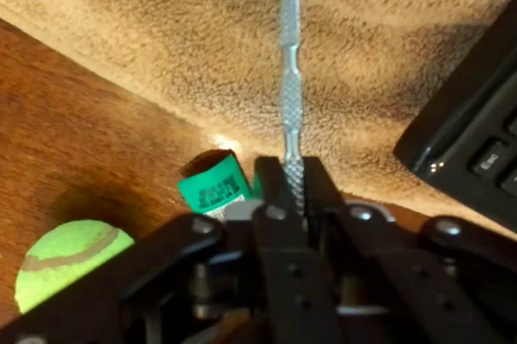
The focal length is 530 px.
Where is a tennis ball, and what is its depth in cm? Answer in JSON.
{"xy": [68, 263], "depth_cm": 23.7}
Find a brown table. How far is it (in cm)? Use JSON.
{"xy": [28, 149], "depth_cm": 26.6}
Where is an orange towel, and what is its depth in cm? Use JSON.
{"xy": [129, 5], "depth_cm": 21.9}
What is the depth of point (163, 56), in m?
0.23
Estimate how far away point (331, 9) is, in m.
0.22
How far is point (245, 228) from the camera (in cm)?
13.1
